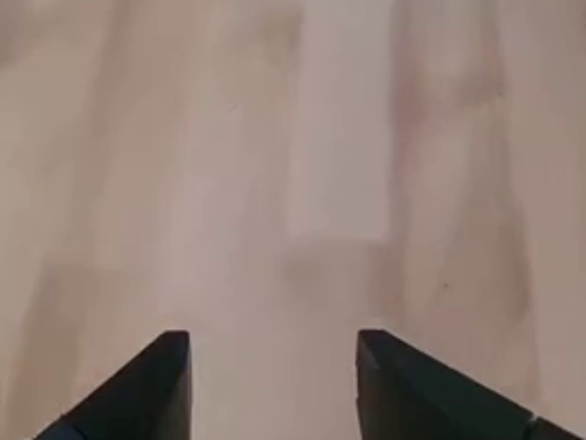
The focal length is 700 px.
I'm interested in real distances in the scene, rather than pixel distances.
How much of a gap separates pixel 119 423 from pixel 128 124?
0.252 metres

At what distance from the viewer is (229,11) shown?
1.137 feet

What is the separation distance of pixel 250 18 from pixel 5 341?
0.631 ft

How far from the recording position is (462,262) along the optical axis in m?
0.275

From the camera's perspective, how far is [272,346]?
255 mm

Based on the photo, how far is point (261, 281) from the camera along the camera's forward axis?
0.884 feet

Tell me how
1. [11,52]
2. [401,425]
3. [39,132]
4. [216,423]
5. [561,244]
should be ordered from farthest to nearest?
[11,52] > [39,132] > [561,244] > [216,423] > [401,425]

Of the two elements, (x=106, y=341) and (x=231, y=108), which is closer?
(x=106, y=341)

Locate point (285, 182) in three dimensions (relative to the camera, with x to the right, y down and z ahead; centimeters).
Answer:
(-0.4, -1.6, 29.3)

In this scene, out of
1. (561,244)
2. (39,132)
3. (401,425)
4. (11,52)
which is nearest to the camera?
(401,425)

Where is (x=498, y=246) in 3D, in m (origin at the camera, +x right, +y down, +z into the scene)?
(0.078, 0.011, 0.279)

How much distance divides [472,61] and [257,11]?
0.105m

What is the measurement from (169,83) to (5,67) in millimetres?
82

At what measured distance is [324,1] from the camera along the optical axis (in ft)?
1.152

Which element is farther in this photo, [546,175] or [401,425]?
[546,175]

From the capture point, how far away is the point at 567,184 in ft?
0.968

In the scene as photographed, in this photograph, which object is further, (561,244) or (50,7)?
(50,7)

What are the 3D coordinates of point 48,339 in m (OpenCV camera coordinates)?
(-0.093, 0.045, 0.254)

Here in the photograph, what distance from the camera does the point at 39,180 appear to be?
0.960 ft

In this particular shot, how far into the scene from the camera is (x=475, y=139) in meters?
0.306

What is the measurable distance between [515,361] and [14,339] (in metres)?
0.184

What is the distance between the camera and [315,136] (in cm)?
30.6
